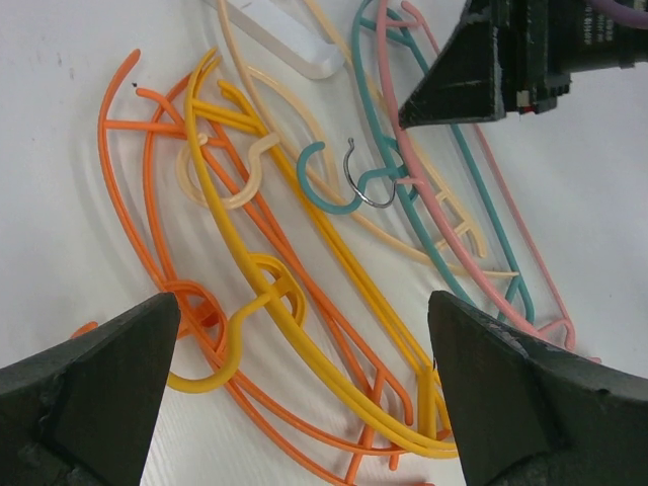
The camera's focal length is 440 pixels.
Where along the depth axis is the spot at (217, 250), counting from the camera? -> Roughly 0.342 m.
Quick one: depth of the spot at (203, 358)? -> Roughly 0.320 m.
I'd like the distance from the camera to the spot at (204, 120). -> Roughly 0.358 m.
